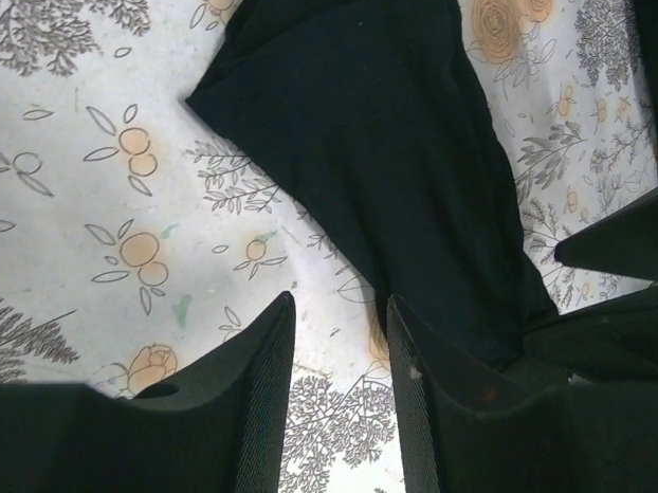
To line up with the flowery table cover seen at <105, 241>, the gripper should sidestep left.
For the flowery table cover seen at <105, 241> versus the black cloth seen at <339, 90> in the camera frame, the vertical direction is down.
Relative to the black cloth seen at <339, 90>, the flowery table cover seen at <105, 241> is on the left in the image.
